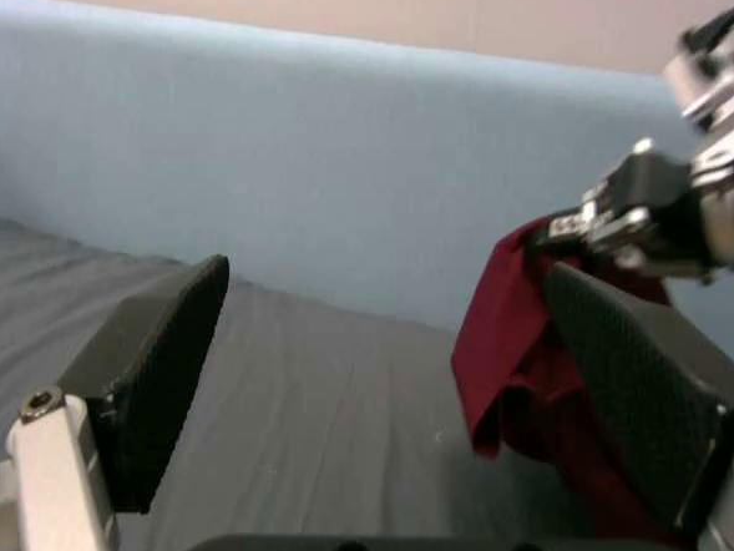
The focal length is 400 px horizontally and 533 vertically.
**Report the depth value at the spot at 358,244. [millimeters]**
about 656 mm

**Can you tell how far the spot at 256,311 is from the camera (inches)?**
about 23.0 in

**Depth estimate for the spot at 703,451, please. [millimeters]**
about 71 mm

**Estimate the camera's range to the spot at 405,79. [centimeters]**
about 58.0 cm

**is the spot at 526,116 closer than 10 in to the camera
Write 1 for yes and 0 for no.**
0

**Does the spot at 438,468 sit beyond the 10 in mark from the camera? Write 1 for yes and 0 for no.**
1

